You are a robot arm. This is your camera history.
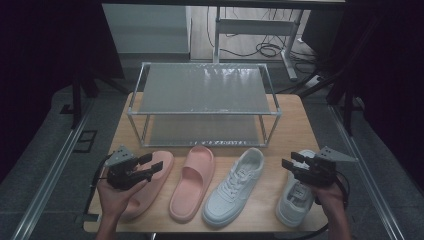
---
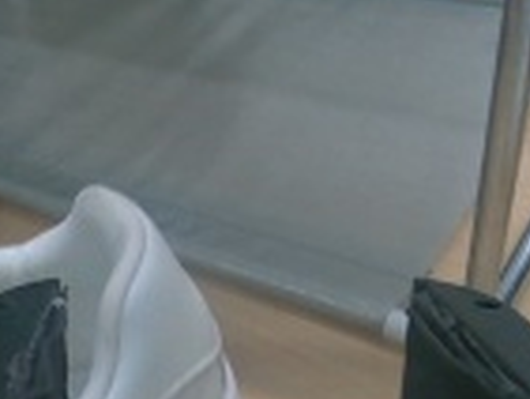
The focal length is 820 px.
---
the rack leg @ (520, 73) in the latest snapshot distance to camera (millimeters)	212
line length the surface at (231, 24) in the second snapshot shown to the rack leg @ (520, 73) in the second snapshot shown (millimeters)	292
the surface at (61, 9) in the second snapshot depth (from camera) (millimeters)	528
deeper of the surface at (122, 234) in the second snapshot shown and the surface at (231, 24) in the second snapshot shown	surface at (231, 24) in the second snapshot shown
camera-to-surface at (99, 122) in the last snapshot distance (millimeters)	415
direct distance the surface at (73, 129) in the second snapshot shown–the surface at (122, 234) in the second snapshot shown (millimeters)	227
